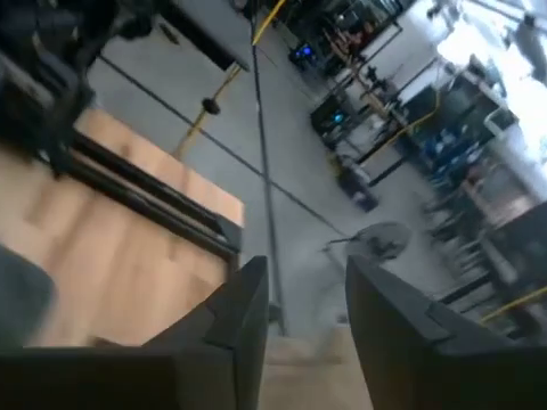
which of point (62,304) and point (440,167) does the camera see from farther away point (440,167)
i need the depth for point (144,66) about 2.77 meters
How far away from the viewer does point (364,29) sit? about 5.14 meters
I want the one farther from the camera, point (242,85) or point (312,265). point (242,85)
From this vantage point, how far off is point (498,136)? about 4.45 meters
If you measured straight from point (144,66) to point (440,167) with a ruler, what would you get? about 3.63 meters
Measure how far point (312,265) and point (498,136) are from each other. about 3.23 meters
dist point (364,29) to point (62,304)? about 5.60 meters
